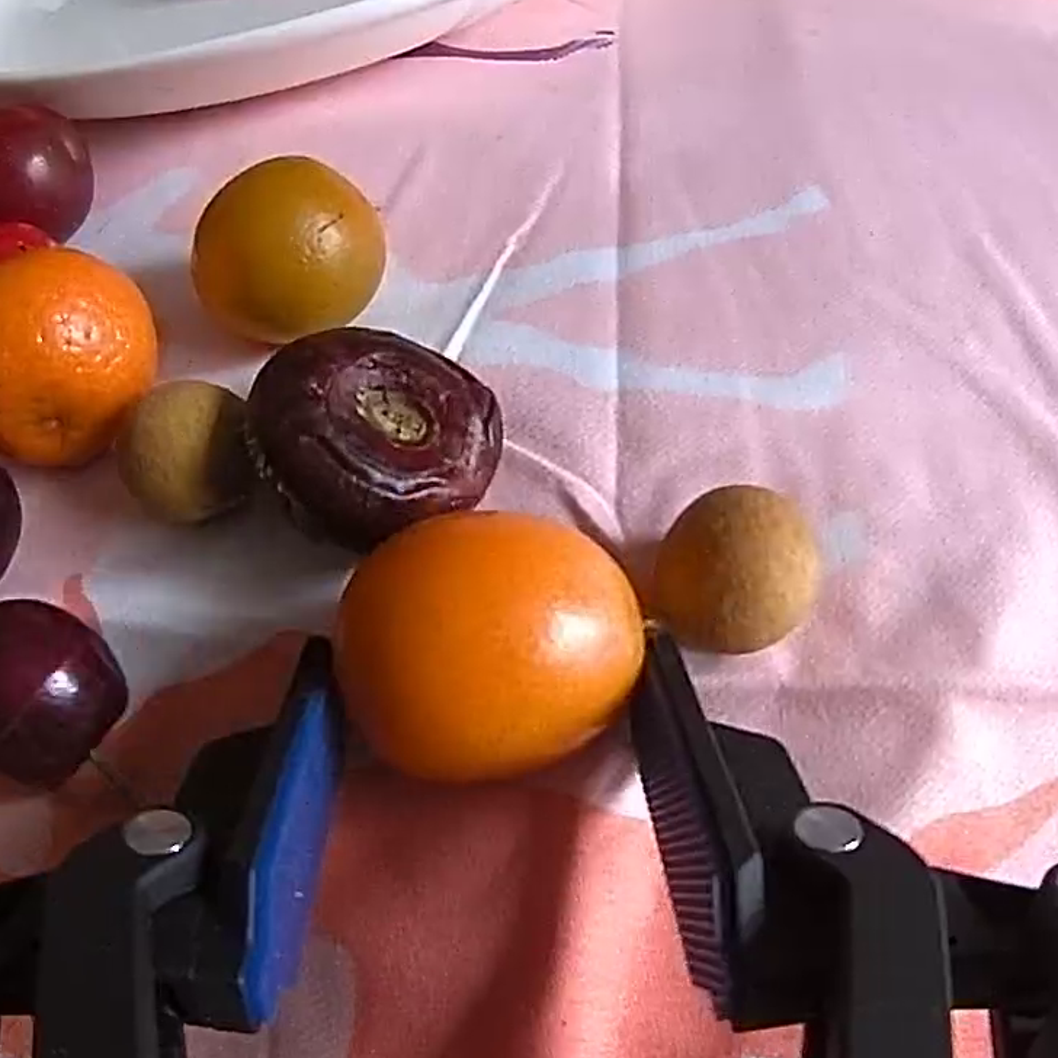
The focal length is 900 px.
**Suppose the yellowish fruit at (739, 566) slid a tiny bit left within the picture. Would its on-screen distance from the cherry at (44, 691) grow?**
no

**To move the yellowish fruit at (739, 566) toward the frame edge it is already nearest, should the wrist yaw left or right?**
left

